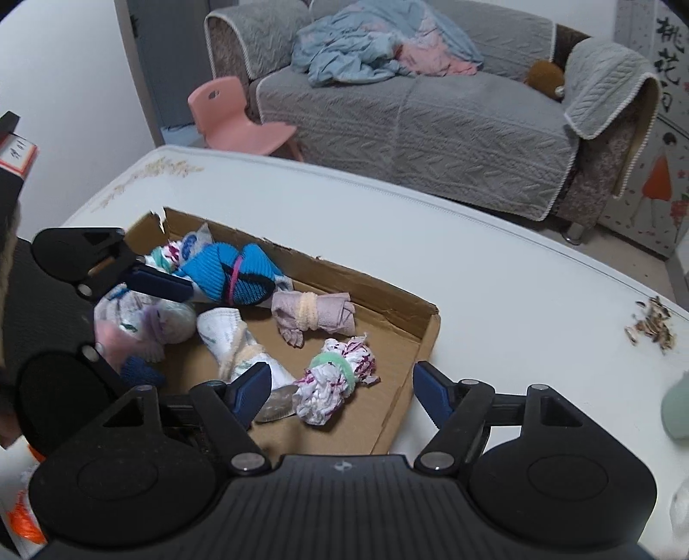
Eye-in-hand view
The range from the camera to the grey sofa located at x=430, y=116 is 0.745 m.
Measured in 3D, the distance from the grey sofa located at x=430, y=116 to point x=282, y=36 is 0.691 m.
A straight line from point x=273, y=323 to point x=438, y=301 would be 0.132 m long.
Along the camera's viewing axis, point x=282, y=36 is 0.866 m out.
